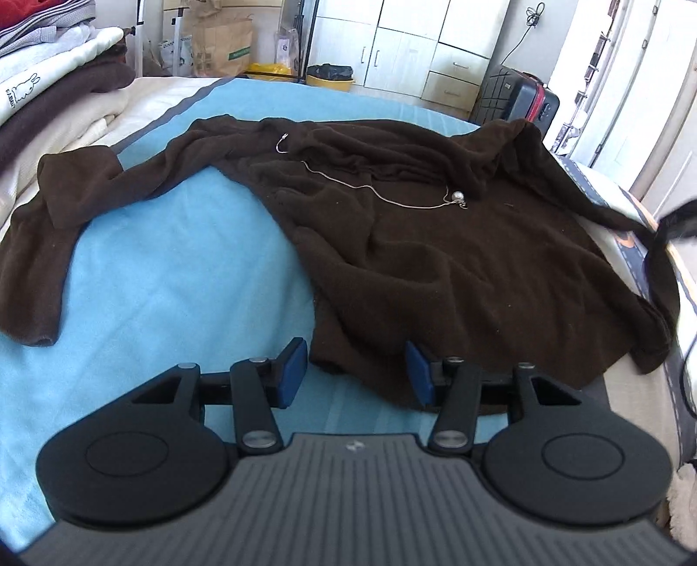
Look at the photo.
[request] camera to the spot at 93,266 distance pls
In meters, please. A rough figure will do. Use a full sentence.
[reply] Measured from the camera, the spot at 93,266 is 0.18 m away.
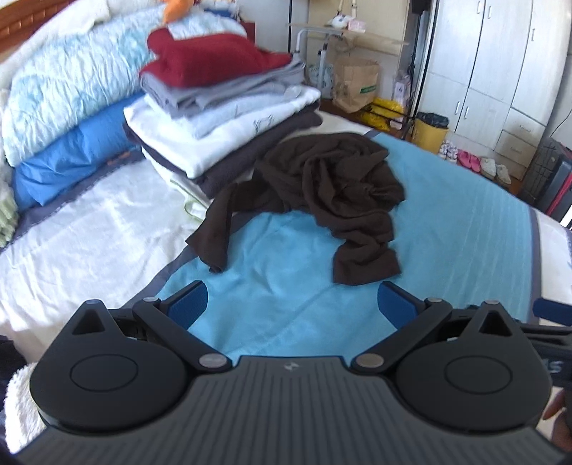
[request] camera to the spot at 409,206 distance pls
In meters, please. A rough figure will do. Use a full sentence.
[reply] Measured from the camera, the spot at 409,206 is 0.48 m away.
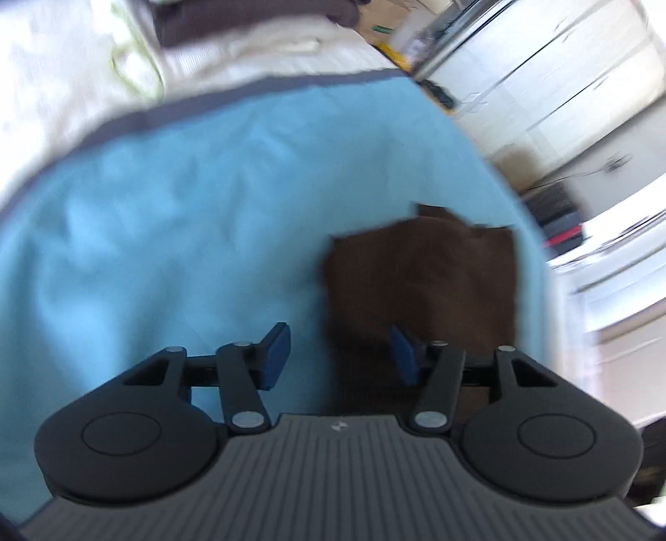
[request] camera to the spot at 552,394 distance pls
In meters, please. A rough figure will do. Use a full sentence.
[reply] Measured from the camera, the spot at 552,394 is 0.06 m away.
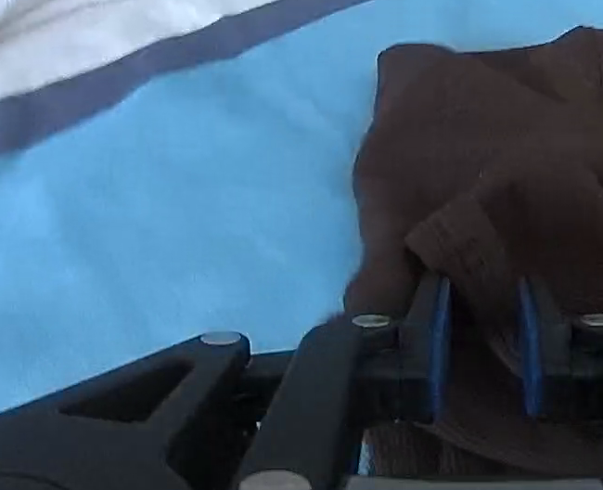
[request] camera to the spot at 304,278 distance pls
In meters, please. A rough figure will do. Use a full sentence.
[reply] Measured from the camera, the spot at 304,278 is 0.20 m away.
